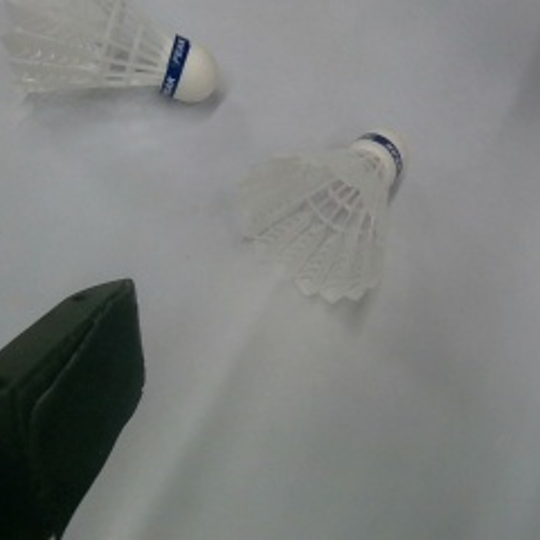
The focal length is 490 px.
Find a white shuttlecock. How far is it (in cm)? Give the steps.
Location: (84, 43)
Edges: (5, 41), (209, 55)
Span in the image = √((209 − 5)² + (55 − 41)²) = 204 px
Real span ≈ 7.7 cm
Depth = focal length × real span ÷ span in the image = 490 × 7.7 ÷ 204 = 18.5 cm
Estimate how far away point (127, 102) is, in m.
0.222
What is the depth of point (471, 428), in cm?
20.2
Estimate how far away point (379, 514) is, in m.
0.183
